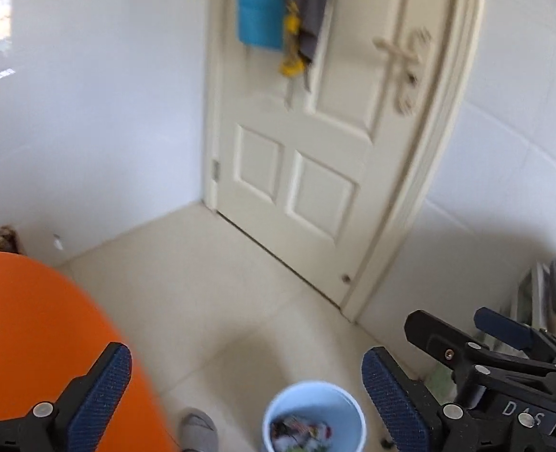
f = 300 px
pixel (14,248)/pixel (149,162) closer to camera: pixel (14,248)
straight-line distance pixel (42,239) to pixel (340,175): 117.0 centimetres
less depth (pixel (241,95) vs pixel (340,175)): pixel (340,175)
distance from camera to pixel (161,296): 105.4 centimetres
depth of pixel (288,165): 113.3 centimetres
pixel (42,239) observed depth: 94.9 centimetres
